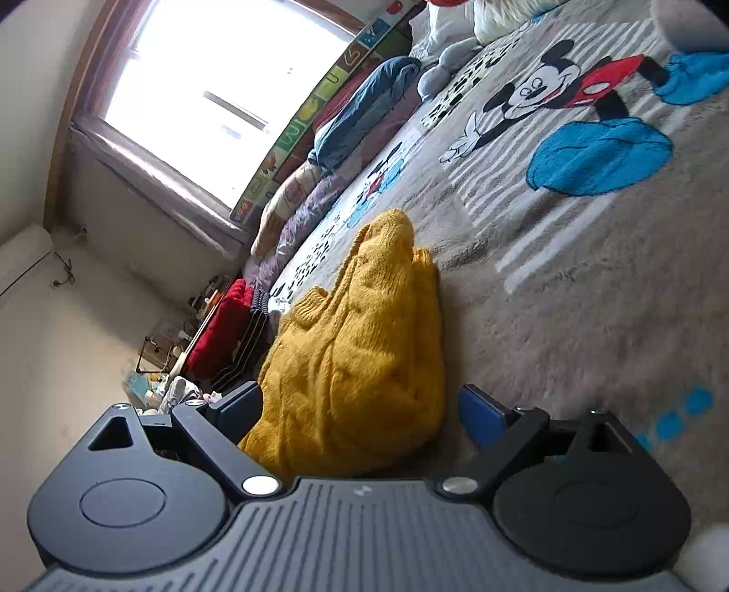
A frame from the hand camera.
Operator: For this image, is the camera closer to the folded red garment at (223, 328) or not, when compared with the blanket at (592, 319)?
Robot: No
Operator: For this image, is the camera closer to pixel (169, 496) or not, when compared with pixel (130, 62)?
Robot: Yes
Operator: For this image, is the camera closer to pixel (522, 301) or not, when compared with pixel (278, 99)?
Robot: Yes
